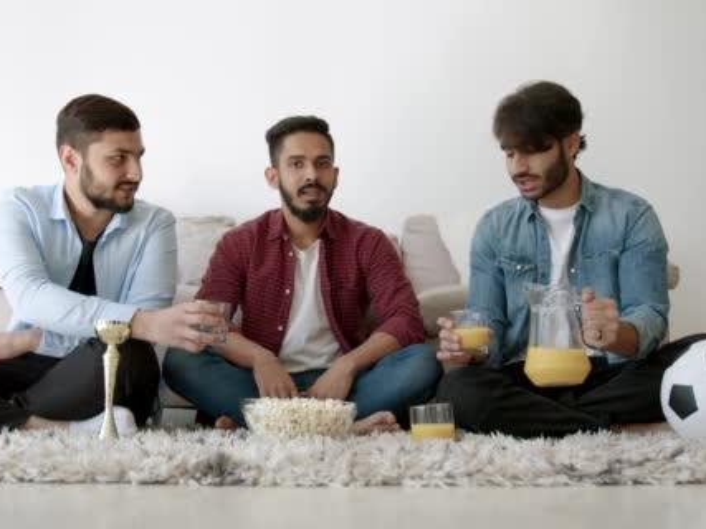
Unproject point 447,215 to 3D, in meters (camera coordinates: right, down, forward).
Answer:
(0.30, -0.15, 3.35)

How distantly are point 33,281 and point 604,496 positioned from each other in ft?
4.61

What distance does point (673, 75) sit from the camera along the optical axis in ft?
12.0

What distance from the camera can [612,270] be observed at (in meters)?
2.41

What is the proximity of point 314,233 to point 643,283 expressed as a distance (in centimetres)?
87

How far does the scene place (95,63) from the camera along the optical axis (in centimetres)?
375

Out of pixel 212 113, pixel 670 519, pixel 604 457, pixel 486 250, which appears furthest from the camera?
pixel 212 113

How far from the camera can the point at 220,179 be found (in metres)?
3.67

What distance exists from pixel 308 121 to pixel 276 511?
1657 mm

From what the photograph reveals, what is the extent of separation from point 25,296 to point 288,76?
1669mm

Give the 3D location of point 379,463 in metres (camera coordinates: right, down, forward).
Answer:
(0.04, 0.29, 1.52)

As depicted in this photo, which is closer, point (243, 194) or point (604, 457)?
point (604, 457)

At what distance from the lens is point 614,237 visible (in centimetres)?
241

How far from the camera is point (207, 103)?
3709 millimetres

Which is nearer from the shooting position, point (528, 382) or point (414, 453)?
point (414, 453)

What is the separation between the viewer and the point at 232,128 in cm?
369

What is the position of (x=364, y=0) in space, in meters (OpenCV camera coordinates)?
(0.04, -0.92, 3.70)

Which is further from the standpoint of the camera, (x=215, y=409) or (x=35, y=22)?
(x=35, y=22)

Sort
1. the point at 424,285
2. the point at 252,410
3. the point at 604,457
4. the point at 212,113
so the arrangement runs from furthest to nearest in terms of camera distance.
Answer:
the point at 212,113
the point at 424,285
the point at 252,410
the point at 604,457

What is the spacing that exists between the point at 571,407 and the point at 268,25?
202 cm

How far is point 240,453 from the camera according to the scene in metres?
1.56

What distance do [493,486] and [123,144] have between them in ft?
4.36

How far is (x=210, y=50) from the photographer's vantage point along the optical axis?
147 inches
